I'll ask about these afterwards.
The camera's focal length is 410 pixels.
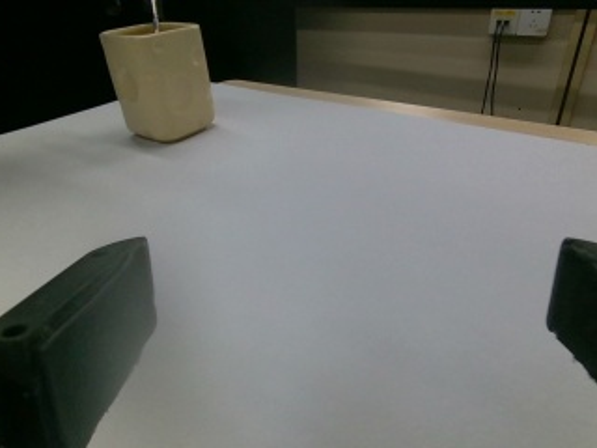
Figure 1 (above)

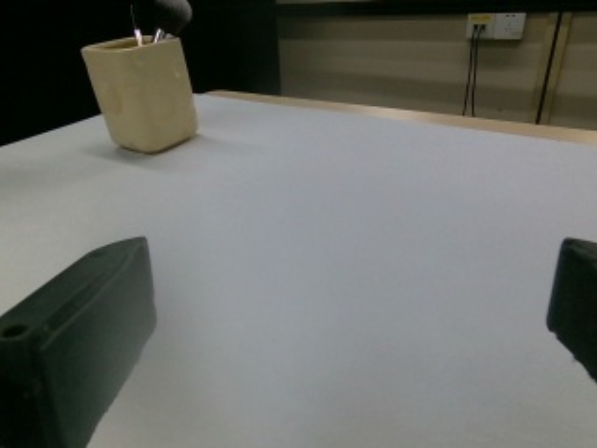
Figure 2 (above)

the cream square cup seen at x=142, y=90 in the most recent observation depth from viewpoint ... 41 centimeters
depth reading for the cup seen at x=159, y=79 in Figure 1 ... 40 centimeters
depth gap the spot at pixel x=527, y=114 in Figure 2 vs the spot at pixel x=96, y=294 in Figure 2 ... 128 centimeters
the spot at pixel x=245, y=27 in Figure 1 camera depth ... 121 centimeters
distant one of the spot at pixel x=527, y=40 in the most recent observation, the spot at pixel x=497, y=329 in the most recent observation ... the spot at pixel x=527, y=40 in the most recent observation
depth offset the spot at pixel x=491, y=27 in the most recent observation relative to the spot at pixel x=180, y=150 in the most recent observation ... 81 centimeters
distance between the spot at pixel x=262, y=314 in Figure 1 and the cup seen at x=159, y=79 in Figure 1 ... 29 centimeters
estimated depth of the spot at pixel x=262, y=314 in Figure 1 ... 22 centimeters
